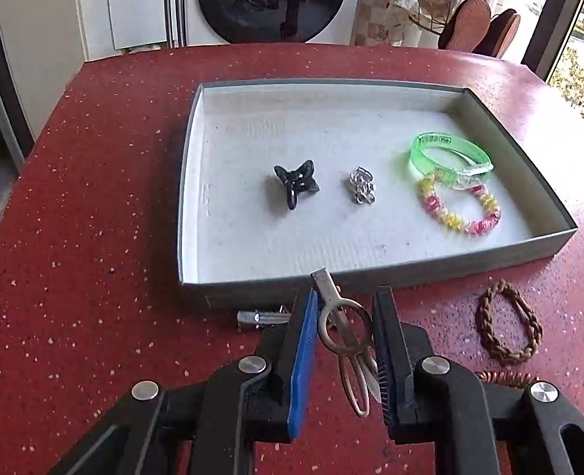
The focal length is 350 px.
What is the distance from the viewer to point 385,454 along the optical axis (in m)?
0.159

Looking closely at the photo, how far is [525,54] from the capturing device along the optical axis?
839 millimetres

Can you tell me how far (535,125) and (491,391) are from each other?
0.443 meters

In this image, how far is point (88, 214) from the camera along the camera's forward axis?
0.248 m

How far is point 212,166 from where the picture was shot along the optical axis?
279 mm

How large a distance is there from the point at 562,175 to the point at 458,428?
0.383 metres

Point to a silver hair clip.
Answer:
[349, 345]

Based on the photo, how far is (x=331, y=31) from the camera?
1.108m

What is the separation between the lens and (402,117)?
13.22 inches

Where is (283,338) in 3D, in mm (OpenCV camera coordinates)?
(-3, 27, 92)

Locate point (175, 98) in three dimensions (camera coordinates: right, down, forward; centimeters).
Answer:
(-12.9, -14.4, 34.4)

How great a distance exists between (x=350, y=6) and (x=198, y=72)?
0.958 metres

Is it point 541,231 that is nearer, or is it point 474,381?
point 474,381

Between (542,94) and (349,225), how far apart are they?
1.507ft

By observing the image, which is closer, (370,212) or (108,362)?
(108,362)

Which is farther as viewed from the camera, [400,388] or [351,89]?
[351,89]

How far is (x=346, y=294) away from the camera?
21.1cm

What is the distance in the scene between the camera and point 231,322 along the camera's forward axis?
0.204 metres
